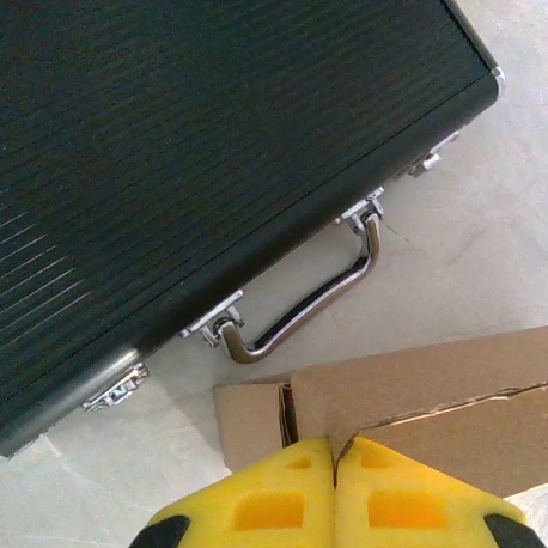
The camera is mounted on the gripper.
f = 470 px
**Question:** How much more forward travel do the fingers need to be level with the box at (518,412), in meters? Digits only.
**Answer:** 0.019

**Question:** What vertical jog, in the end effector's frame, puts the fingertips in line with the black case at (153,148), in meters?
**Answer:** up: 0.042

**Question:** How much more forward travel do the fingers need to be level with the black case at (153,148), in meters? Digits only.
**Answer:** 0.116

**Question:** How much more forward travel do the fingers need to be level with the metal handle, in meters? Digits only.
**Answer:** 0.117

